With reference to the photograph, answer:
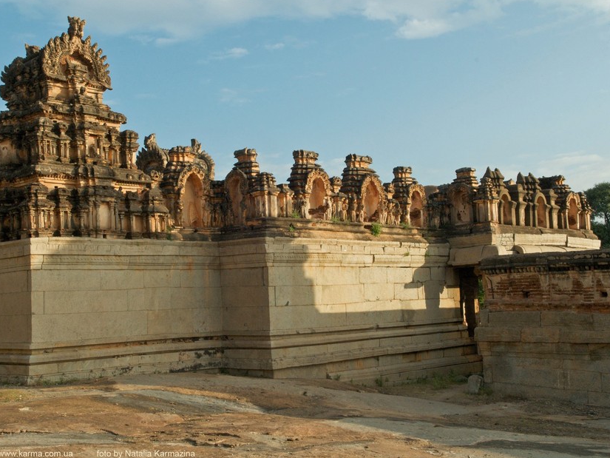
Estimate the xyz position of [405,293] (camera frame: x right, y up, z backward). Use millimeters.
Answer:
(2647, -1695, -20782)

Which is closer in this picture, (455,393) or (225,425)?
(225,425)

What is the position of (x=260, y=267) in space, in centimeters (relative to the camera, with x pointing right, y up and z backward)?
(-99, -85, -1741)

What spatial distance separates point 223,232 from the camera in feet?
60.8

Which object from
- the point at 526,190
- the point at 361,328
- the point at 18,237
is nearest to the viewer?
the point at 18,237

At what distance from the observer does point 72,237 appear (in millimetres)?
15593

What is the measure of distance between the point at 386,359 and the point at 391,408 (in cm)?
491

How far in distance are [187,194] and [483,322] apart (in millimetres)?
7475

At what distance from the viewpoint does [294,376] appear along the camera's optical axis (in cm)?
1744

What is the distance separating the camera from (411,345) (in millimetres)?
20590

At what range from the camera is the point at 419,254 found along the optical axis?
70.0ft

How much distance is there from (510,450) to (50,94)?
12188mm

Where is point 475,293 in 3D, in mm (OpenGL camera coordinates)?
(4924, -1864, -22912)

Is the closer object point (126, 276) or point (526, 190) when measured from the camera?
point (126, 276)

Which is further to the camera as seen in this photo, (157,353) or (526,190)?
(526,190)

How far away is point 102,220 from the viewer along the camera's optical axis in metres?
16.3

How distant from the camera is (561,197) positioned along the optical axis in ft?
81.5

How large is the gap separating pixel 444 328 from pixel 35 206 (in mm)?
11553

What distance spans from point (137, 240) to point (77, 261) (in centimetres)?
145

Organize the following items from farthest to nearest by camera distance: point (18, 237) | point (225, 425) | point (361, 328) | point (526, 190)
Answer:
1. point (526, 190)
2. point (361, 328)
3. point (18, 237)
4. point (225, 425)

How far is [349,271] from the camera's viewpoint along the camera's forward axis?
19.3m

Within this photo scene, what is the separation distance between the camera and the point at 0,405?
12.2 m

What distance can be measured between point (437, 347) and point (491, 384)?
3.71 meters
